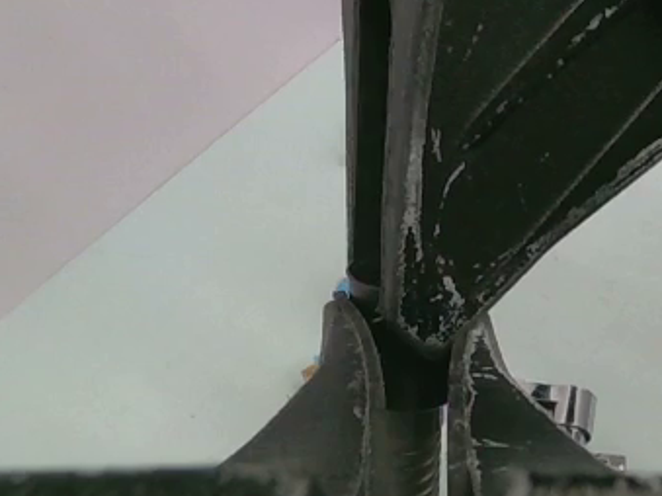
1. In this image, is pixel (588, 385) over 40 cm away from the camera? (yes/no)
Yes
2. Distance of pixel (102, 305) from the lens?
Roughly 69 cm
3. What is the distance between the camera and pixel (280, 213)?
Roughly 72 cm
